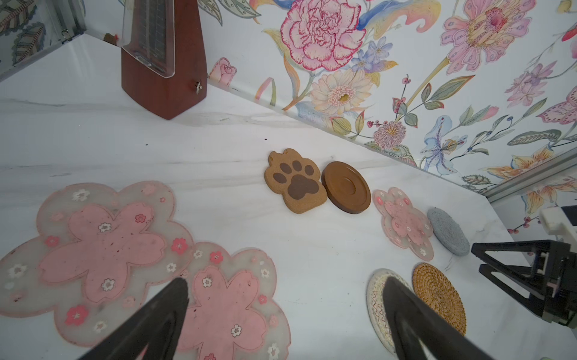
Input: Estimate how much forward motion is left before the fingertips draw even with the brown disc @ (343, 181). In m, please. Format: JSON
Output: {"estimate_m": 0.296}
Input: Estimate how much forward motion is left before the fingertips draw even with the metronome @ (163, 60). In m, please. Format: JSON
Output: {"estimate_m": 0.258}
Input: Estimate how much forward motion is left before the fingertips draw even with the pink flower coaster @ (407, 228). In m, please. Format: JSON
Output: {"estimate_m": 0.262}
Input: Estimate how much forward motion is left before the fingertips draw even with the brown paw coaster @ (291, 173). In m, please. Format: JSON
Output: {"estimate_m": 0.267}
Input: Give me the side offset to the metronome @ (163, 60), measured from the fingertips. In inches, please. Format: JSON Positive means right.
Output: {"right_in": -6.5}
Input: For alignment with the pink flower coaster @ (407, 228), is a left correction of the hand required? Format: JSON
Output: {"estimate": false}
